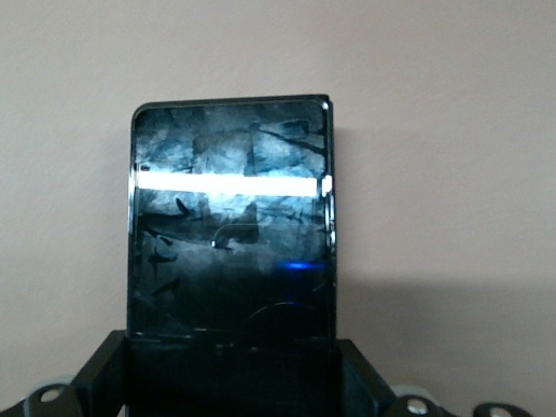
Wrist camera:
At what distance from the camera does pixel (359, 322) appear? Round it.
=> Estimated at 17cm.
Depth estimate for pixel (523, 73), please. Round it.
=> 17cm, roughly.
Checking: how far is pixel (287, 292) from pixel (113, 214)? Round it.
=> Roughly 9cm in a straight line.
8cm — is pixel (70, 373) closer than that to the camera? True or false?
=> False
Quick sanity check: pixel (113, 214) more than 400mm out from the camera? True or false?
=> False
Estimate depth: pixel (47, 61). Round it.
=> About 18cm from the camera.
